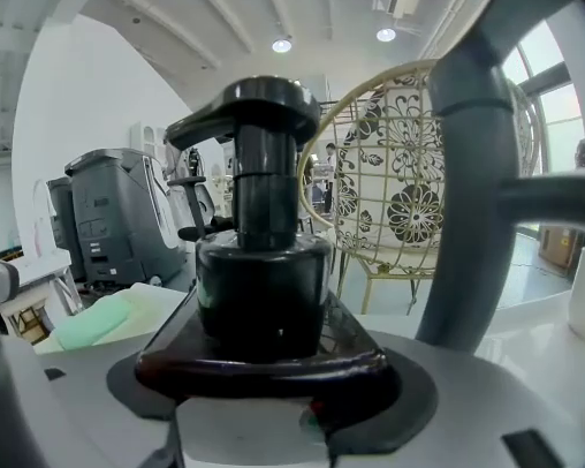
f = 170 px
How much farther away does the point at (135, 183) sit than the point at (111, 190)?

approximately 15.5 cm

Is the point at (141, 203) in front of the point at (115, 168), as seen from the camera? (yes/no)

no

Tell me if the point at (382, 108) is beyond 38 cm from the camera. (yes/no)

no

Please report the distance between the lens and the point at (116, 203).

approximately 72.6 cm

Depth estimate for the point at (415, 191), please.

approximately 20.9 cm

